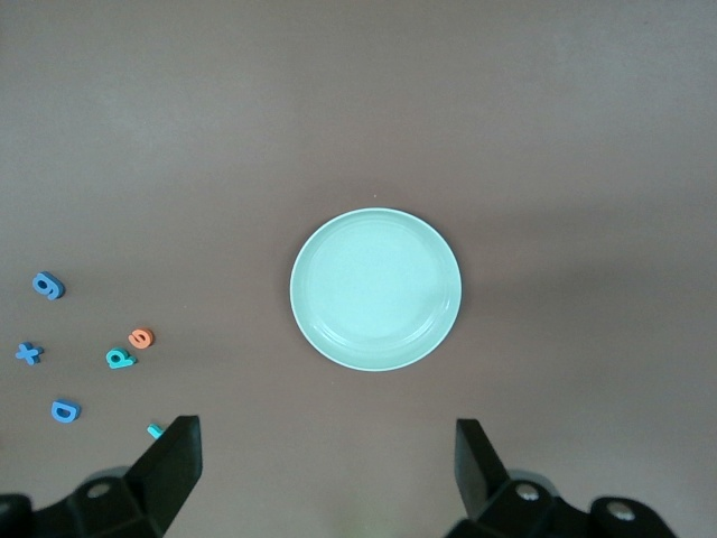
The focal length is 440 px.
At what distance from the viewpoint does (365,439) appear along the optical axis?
1.923 feet

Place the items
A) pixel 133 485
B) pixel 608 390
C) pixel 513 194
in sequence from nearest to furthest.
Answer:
pixel 133 485, pixel 513 194, pixel 608 390

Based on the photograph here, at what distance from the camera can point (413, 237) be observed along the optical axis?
19.81 inches

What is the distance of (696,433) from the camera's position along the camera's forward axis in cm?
57.7

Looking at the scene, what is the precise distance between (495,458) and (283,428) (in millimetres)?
509

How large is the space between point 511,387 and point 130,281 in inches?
19.59

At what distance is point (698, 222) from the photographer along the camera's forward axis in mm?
499

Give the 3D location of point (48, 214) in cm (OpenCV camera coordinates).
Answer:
(-36.8, -6.6, 50.6)

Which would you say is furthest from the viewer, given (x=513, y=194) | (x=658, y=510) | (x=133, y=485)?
(x=658, y=510)

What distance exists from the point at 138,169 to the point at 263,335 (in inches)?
9.55

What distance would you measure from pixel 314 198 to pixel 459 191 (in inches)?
6.54

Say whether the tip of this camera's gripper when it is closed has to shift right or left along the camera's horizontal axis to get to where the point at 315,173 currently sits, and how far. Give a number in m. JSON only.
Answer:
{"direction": "left", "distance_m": 0.041}

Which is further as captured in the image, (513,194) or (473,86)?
(513,194)

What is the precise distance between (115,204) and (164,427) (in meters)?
0.30

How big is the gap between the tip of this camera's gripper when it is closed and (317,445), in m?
0.46

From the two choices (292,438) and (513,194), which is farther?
(292,438)

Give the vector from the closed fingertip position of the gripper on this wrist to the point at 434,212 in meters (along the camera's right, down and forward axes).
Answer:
(0.095, -0.127, 0.336)

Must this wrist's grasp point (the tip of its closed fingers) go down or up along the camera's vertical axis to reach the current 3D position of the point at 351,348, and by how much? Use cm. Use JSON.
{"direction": "down", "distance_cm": 3.6}

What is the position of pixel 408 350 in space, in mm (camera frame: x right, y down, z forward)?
(58, 97, 532)

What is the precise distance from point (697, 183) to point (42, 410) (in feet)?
2.84

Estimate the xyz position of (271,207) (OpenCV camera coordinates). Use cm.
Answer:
(-10.3, -7.3, 50.1)

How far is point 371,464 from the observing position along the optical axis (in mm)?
597

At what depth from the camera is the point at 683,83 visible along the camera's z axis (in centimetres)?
46.0

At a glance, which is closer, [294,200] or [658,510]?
[294,200]

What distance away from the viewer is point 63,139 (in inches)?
18.99

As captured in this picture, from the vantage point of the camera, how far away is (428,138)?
47.8cm

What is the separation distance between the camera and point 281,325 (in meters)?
0.54
